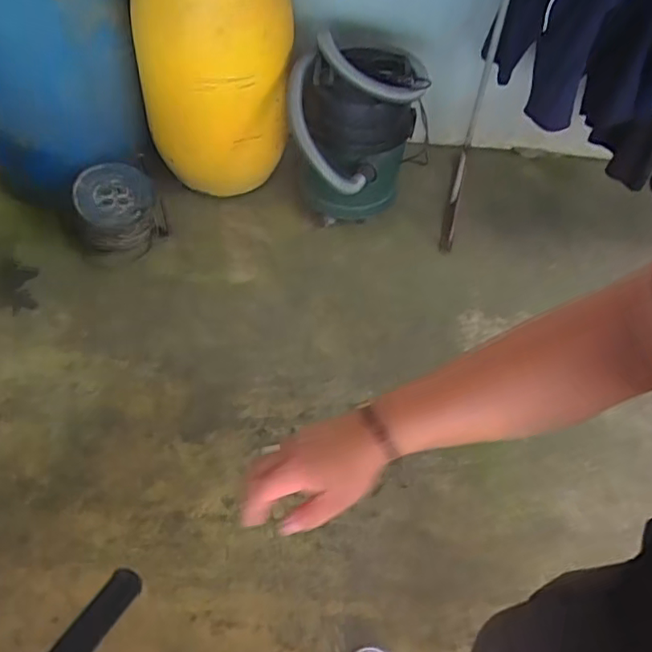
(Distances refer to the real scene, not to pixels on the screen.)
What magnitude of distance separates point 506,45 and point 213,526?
1.529 m

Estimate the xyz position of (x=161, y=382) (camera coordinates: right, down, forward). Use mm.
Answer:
(-450, 155, 1607)

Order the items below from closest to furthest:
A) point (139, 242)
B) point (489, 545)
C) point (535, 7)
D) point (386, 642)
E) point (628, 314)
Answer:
point (628, 314), point (386, 642), point (489, 545), point (535, 7), point (139, 242)

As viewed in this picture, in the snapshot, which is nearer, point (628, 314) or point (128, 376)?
point (628, 314)

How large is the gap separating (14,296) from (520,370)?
5.639ft

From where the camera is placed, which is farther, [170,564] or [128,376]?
[128,376]

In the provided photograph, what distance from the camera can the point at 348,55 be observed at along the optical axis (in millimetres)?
1771

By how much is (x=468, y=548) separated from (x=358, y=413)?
40.96 inches

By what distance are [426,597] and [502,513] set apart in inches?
11.63

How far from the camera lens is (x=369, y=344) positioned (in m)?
1.759

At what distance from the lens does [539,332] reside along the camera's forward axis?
506 mm

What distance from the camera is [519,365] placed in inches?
19.81

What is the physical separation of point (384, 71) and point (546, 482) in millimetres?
1185

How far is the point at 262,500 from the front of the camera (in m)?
0.525

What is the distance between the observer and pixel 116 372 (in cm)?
158.9

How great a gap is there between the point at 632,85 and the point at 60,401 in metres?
1.734

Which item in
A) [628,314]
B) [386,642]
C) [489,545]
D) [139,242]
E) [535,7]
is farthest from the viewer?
[139,242]

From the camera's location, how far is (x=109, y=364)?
1.593m

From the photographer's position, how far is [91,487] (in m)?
1.377

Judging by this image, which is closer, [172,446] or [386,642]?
[386,642]

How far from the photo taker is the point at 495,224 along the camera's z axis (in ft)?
6.712

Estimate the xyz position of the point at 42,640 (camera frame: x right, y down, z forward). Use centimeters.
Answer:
(-55.7, 61.9, 115.4)

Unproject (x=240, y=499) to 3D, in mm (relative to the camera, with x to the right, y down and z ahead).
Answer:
(-209, 423, 1432)
